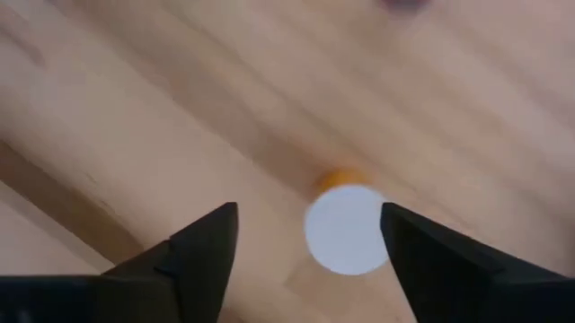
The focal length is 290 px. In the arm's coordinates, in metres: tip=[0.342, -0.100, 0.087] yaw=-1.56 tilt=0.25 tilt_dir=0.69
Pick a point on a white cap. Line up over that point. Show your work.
White cap: pixel (346, 228)
Where the gripper would land: (323, 166)
Offset right in the picture ≈ 0.014 m
Offset up in the picture ≈ -0.018 m
Picture right, in the arm's axes = (cos(yaw), sin(yaw)) = (cos(-1.56), sin(-1.56)) = (0.011, -1.000)
Picture up, in the arm's axes = (-sin(yaw), cos(yaw)) = (1.000, 0.011)
Move = offset right × picture right + offset up × picture up = 0.014 × (0.011, -1.000) + (-0.018) × (1.000, 0.011) = (-0.018, -0.014) m
Target = tip + move = (0.342, -0.100) + (-0.018, -0.014) = (0.324, -0.114) m
Length of the move = √((-0.018)² + (-0.014)²) = 0.023 m
Lined up already (within 0.02 m)? 0.023 ≥ 0.02, so no
